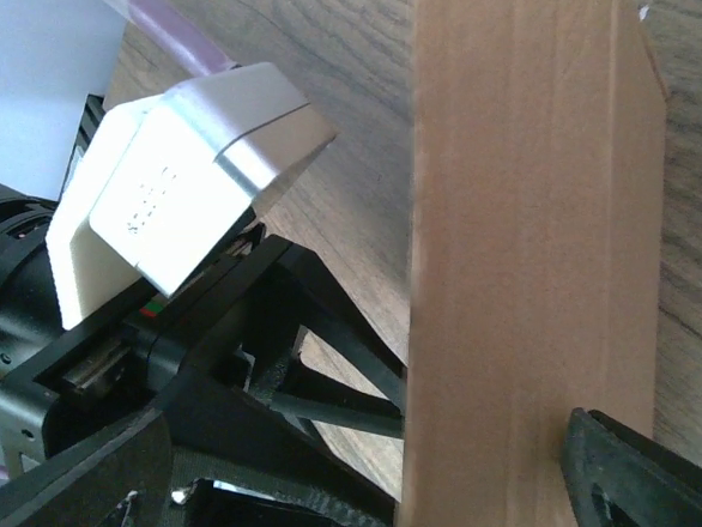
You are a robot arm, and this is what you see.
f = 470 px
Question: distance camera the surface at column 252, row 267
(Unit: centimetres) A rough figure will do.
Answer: 15

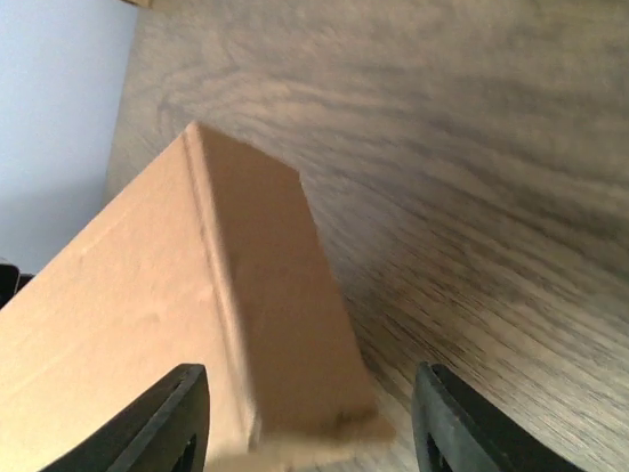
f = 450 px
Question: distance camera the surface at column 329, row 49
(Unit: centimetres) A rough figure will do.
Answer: 23

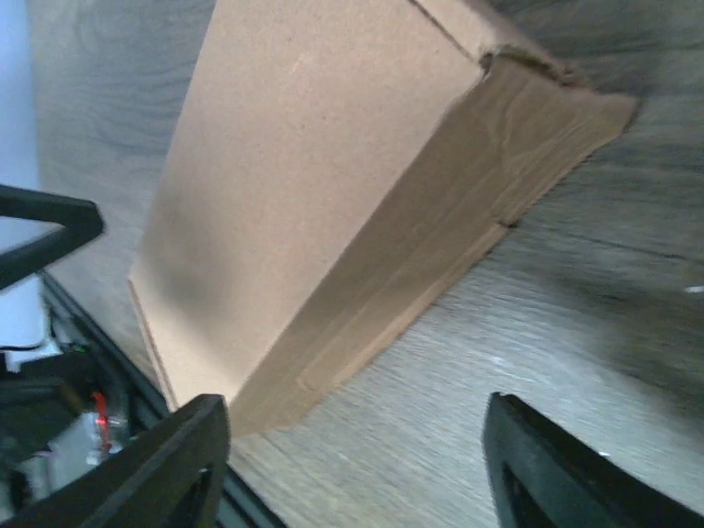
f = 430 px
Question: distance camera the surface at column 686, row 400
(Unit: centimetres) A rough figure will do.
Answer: 10

